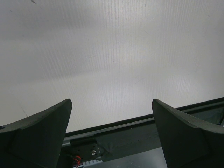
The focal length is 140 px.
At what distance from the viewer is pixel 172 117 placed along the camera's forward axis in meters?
0.10

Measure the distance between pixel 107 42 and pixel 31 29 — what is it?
0.12m

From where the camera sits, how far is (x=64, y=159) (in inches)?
13.45

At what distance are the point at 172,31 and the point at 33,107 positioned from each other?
0.30m

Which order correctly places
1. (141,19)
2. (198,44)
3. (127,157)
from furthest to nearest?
(127,157)
(198,44)
(141,19)

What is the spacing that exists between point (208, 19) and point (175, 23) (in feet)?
0.22

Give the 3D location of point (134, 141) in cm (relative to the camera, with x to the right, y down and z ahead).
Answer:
(6.4, 16.4, 40.6)

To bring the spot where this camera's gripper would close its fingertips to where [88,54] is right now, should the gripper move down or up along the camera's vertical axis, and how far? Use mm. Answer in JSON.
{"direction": "up", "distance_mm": 72}

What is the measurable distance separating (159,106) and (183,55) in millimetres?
204

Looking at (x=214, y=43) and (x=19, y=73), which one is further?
(x=214, y=43)

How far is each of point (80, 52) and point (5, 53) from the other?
0.369ft

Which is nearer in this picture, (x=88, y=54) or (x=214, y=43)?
(x=88, y=54)

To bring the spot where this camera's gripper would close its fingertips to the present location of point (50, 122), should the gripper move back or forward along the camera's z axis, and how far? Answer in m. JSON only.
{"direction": "back", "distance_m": 0.048}

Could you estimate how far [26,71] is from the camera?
230 millimetres

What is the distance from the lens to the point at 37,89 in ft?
0.83

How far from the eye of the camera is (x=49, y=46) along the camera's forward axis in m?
0.22

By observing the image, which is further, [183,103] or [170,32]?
[183,103]

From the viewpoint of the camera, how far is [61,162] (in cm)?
33.0

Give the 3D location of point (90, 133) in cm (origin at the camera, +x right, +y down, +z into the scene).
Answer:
(-5.7, 12.0, 35.1)

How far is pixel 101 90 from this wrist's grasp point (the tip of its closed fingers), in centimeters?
13.8

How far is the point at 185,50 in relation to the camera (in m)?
0.28

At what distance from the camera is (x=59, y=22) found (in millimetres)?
203

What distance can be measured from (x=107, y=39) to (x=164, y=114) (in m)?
0.16

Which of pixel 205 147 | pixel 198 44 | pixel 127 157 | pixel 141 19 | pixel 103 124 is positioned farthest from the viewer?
pixel 127 157

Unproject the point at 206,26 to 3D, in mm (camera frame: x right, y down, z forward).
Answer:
(179, -114, 258)

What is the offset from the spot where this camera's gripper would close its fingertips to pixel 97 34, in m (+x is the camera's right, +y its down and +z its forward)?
(-0.024, -0.102, 0.074)

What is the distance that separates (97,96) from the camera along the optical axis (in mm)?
293
